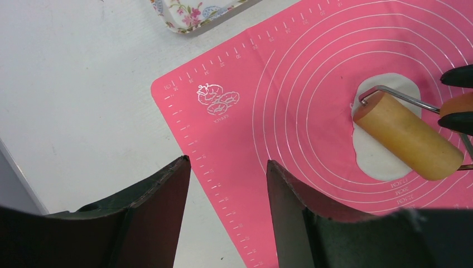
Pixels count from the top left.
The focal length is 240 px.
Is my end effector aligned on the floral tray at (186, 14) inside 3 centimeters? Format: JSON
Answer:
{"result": false}
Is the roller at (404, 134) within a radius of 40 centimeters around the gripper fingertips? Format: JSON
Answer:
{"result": true}
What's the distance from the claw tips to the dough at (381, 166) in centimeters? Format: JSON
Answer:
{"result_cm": 21.2}
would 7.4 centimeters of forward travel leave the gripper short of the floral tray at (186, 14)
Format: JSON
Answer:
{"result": true}
